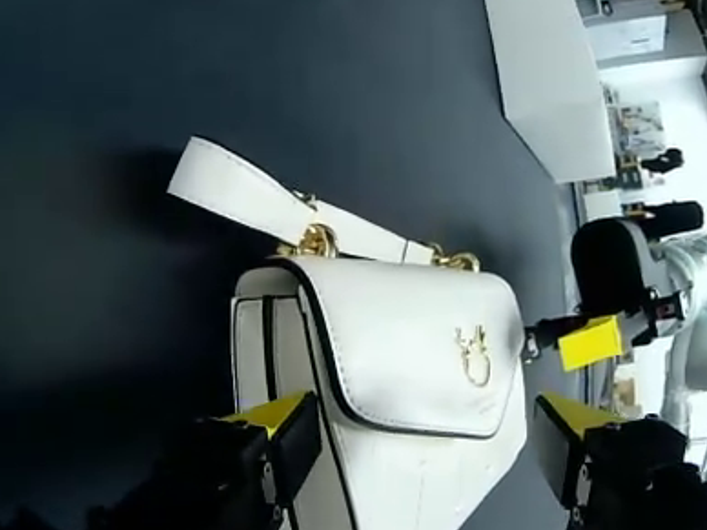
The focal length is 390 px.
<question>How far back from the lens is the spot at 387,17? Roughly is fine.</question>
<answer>27 centimeters</answer>
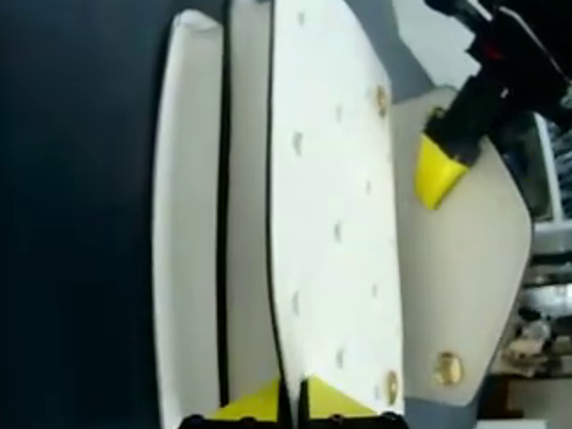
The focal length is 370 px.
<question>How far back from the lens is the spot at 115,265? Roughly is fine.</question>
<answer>11 centimeters</answer>
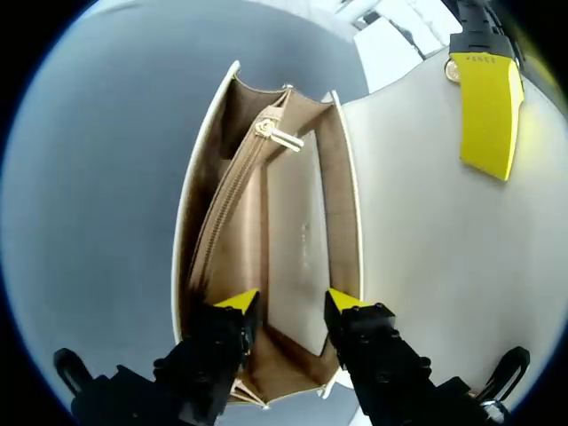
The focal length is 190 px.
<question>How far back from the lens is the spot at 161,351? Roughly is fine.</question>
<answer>12 centimeters</answer>
